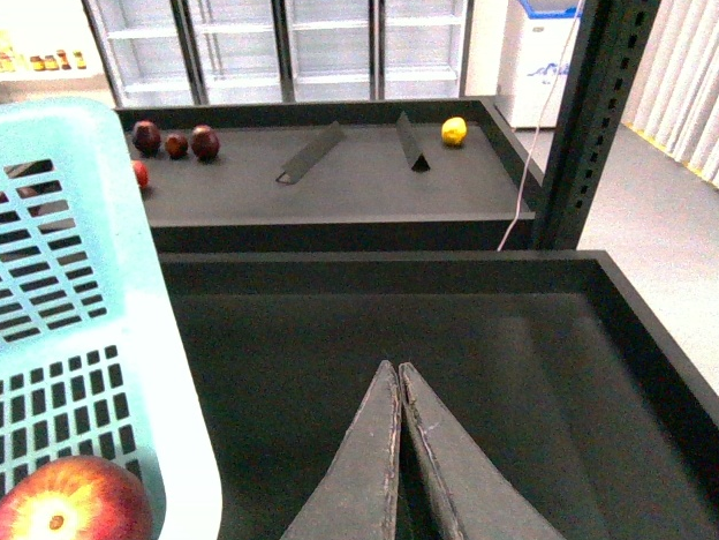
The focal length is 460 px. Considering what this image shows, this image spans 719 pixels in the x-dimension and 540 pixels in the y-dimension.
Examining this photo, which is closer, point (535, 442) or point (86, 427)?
point (86, 427)

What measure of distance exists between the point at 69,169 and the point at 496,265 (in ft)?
1.99

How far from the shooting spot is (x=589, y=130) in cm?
63.6

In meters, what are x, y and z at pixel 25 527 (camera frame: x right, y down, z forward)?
(-0.157, 0.122, 0.213)

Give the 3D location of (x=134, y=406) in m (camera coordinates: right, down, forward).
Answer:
(-0.159, 0.096, 0.320)

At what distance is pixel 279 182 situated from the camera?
3.664 feet

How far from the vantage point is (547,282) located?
0.75 metres

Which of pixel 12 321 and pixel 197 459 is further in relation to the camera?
pixel 12 321

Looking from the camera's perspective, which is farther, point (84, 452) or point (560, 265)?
point (560, 265)

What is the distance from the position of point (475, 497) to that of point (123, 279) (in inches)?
7.11

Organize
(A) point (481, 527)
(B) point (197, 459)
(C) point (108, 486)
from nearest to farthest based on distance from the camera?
(A) point (481, 527), (B) point (197, 459), (C) point (108, 486)

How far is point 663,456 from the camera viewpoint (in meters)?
0.52

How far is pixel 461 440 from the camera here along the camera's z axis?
7.4 centimetres

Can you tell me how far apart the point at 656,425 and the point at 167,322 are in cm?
60.2

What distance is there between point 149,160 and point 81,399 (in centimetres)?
108.0

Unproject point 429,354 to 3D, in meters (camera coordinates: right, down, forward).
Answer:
(0.100, 0.122, 0.661)

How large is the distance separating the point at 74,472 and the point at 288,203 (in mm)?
836

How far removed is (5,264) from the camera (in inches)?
12.17

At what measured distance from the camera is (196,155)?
4.089ft

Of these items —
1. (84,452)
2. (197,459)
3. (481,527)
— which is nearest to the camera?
(481,527)

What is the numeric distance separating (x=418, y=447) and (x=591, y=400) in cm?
60.7

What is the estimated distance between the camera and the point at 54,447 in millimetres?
302

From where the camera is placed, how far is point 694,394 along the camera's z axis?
1.676 ft
